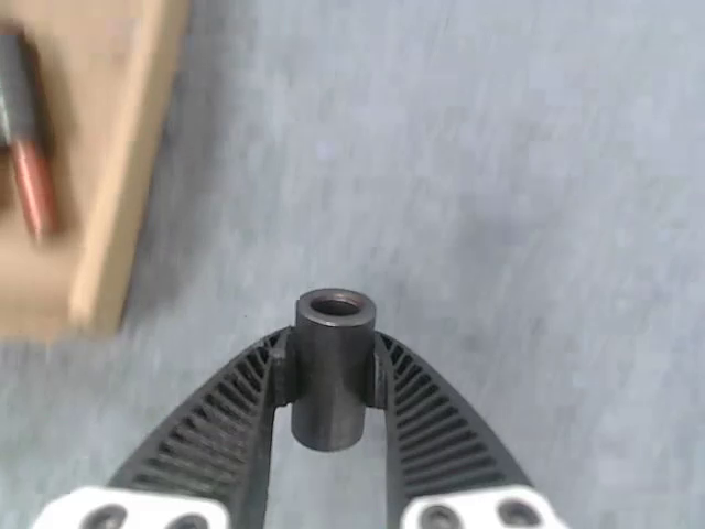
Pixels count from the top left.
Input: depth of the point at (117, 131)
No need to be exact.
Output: 14 cm
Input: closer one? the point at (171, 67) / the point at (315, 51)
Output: the point at (171, 67)
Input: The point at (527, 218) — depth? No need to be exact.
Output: 22 cm
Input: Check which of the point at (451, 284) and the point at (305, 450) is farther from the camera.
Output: the point at (451, 284)
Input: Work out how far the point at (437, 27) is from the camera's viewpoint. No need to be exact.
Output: 25 cm
